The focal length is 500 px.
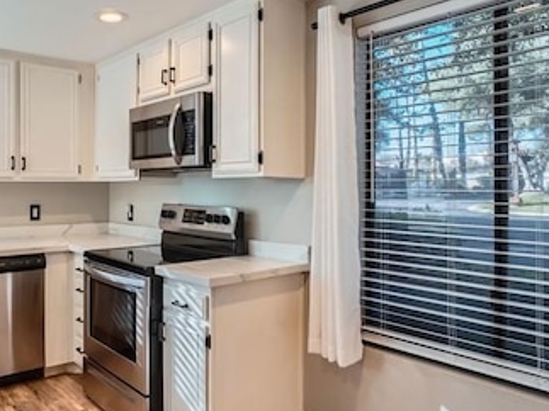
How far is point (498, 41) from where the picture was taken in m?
2.02

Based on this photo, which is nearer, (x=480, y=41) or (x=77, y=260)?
(x=480, y=41)

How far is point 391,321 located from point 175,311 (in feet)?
3.26

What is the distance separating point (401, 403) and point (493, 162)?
1.09 metres

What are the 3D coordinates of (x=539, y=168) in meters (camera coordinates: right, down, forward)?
(0.91, -0.13, 1.92)

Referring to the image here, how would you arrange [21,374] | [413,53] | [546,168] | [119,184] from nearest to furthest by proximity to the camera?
[546,168] < [413,53] < [21,374] < [119,184]

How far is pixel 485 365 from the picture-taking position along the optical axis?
80.8 inches

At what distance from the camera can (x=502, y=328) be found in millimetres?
2024

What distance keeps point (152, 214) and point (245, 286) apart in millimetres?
1499

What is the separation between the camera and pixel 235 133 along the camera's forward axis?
251cm

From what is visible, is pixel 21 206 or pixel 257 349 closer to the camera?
pixel 257 349

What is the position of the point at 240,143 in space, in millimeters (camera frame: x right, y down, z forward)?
(-184, -313, 2487)

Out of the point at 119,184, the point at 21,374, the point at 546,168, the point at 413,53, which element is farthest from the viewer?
the point at 119,184

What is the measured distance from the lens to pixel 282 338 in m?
2.54

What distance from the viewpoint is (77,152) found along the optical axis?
11.7ft

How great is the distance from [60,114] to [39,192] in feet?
2.13

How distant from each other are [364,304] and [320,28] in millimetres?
1312

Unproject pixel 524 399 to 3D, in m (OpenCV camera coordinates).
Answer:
(0.87, 0.70, 1.96)

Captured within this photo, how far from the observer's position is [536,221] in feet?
6.34

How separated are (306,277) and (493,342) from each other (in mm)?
884

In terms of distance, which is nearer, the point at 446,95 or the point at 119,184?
the point at 446,95

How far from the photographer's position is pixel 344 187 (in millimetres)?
2319

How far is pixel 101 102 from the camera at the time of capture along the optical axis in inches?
139
